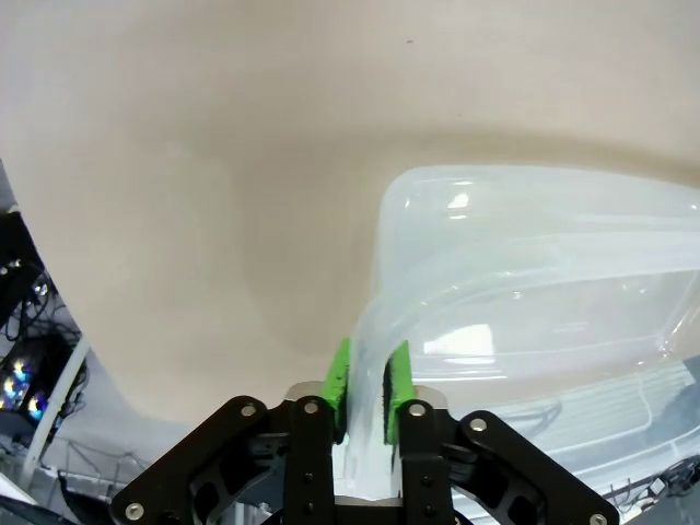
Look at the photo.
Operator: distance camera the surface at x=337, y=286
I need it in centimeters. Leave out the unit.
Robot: 22.1
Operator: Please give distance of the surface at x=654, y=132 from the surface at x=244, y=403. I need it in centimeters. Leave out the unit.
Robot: 29.2
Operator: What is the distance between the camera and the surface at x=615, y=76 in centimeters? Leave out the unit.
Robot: 17.5
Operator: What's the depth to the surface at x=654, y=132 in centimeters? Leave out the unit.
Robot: 20.0
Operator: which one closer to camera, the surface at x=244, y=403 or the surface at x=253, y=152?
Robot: surface at x=244, y=403
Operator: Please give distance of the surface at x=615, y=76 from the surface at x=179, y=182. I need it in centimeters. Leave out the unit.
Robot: 25.1
